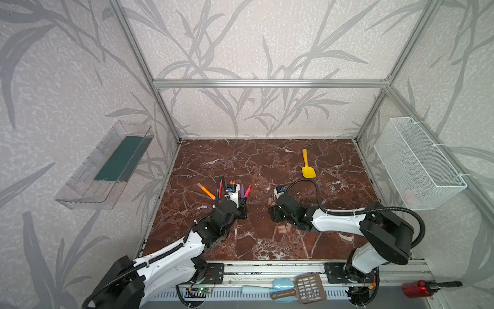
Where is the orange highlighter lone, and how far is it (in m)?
(211, 196), 0.967 m
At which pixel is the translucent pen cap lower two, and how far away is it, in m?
(282, 228), 0.870 m
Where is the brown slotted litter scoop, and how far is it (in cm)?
(310, 283), 73.4 cm
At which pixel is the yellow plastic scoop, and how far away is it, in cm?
(308, 172), 106.1 cm
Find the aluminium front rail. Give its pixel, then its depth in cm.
(252, 270), 76.5 cm
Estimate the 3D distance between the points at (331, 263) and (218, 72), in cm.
99.7
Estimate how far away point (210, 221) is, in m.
0.650
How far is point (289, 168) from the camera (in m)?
1.090
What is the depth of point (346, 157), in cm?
114.7
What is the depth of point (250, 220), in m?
0.897
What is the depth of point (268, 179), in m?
1.039
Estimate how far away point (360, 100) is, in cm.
107.6
